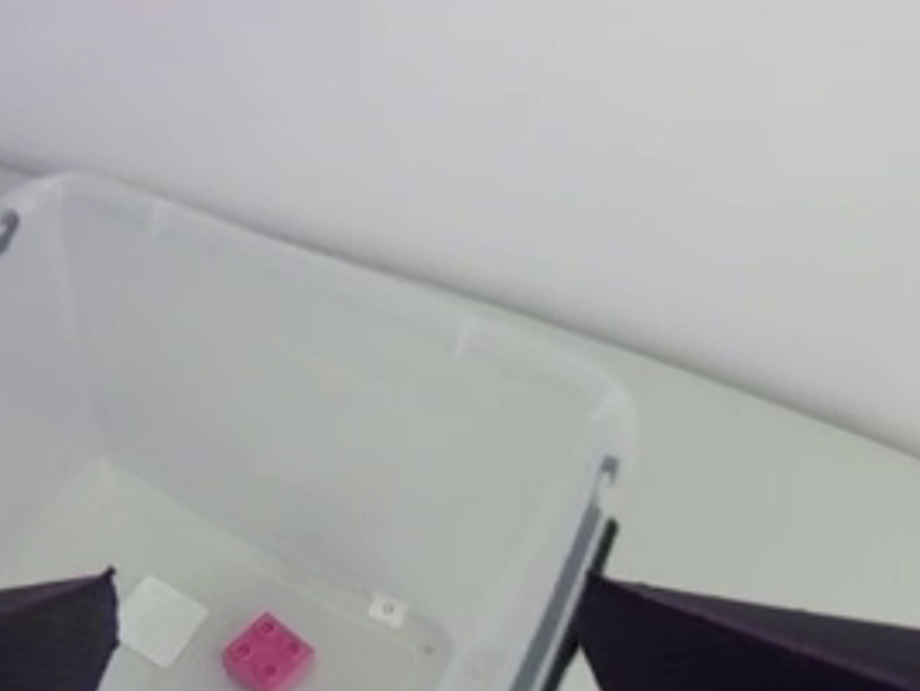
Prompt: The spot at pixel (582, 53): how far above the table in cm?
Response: Its height is 20.2cm.

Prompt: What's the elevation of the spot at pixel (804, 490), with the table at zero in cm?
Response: Its height is 0.0cm.

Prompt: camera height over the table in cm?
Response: The camera is at 36.0cm.

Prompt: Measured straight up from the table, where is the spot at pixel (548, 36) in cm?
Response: It's 20.7cm up.

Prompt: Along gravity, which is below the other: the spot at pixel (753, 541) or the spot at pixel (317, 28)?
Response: It's the spot at pixel (753, 541).

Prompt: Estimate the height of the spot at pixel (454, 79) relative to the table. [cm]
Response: It's 16.1cm up.

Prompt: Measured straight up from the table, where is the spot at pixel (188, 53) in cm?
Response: It's 13.9cm up.

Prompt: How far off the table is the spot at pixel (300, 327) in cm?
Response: Its height is 14.9cm.

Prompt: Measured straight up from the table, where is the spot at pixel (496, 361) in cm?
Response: It's 16.9cm up.

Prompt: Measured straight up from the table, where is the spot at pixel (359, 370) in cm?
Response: It's 14.1cm up.

